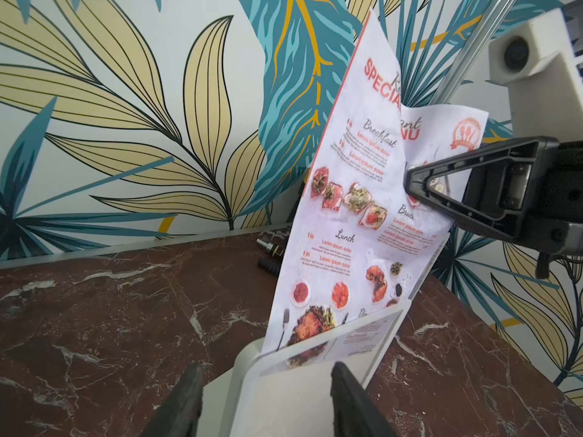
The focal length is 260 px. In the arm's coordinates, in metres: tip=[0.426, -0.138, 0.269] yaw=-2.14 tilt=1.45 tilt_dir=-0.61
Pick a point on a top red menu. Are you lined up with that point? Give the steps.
Top red menu: at (366, 238)
Spot straight below the gripper: below the picture
Error right in the picture: about 0.071 m
Error up in the picture: about 0.095 m
Picture right, in the arm's axes = (cos(yaw), sin(yaw)) = (cos(-2.14), sin(-2.14)) = (-0.539, -0.842)
Picture up, in the arm's axes = (-sin(yaw), cos(yaw)) = (0.842, -0.539)
Move = error right * picture right + error up * picture up = 0.071 * (-0.539, -0.842) + 0.095 * (0.842, -0.539) = (0.042, -0.111) m
New position = tip + move = (0.426, -0.138) + (0.042, -0.111) = (0.468, -0.249) m
Distance to move = sqrt(0.042^2 + (-0.111)^2) = 0.119 m
Lined up (within 0.02 m)? 0.119 >= 0.02, so no
